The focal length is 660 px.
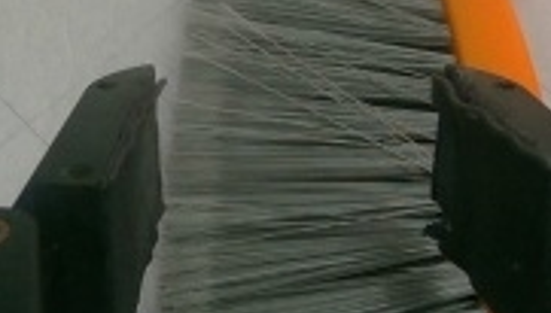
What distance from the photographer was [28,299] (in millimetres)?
59

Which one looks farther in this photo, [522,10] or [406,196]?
[522,10]

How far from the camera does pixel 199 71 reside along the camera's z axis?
0.509 feet

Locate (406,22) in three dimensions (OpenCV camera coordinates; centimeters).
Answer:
(3.2, -3.3, 16.2)

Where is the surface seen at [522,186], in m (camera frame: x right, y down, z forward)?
(0.028, 0.003, 0.079)

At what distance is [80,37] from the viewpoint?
172 mm

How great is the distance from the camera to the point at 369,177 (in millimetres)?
142

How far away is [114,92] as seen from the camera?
0.296 feet

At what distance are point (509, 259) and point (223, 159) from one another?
0.075m

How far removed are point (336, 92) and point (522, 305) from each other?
7.9 cm

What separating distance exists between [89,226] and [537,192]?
4.9 centimetres

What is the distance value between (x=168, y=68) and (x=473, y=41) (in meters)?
0.075

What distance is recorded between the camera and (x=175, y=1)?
17.7cm

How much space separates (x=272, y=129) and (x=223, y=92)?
15mm

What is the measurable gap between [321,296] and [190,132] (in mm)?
45

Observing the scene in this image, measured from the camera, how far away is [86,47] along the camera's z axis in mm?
171

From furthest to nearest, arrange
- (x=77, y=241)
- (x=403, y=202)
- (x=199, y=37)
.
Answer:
(x=199, y=37), (x=403, y=202), (x=77, y=241)

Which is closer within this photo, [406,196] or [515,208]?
[515,208]

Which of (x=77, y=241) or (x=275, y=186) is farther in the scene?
(x=275, y=186)

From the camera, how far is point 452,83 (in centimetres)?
9.7

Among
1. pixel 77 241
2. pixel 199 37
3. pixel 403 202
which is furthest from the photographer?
pixel 199 37

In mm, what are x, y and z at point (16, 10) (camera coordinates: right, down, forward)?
(-71, -40, 176)

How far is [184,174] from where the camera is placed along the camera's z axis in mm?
144
